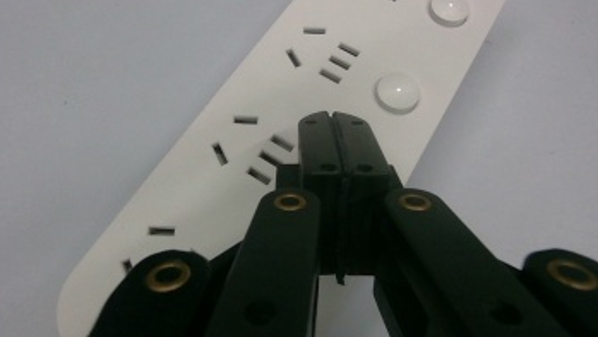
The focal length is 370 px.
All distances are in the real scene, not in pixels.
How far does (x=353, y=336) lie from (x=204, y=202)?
0.070 m

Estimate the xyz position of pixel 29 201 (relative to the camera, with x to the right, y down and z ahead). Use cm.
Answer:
(-10.4, 1.3, 14.5)

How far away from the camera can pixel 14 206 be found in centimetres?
14.4

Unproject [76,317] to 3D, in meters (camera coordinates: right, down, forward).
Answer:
(-0.060, 0.040, 0.102)

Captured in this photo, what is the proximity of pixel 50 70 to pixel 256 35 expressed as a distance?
94 millimetres

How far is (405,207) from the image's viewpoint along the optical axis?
75 mm

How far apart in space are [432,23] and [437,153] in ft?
0.169

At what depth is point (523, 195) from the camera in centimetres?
14.7

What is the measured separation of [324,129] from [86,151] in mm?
107

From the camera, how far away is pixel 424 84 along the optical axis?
0.428 feet

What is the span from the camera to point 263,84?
13.1cm

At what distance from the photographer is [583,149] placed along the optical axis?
6.03 inches

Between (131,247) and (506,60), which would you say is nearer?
(131,247)

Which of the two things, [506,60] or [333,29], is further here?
[506,60]

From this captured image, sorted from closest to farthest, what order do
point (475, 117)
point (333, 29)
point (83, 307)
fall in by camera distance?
point (83, 307)
point (333, 29)
point (475, 117)

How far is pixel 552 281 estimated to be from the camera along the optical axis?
58 millimetres

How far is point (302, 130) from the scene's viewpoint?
99mm
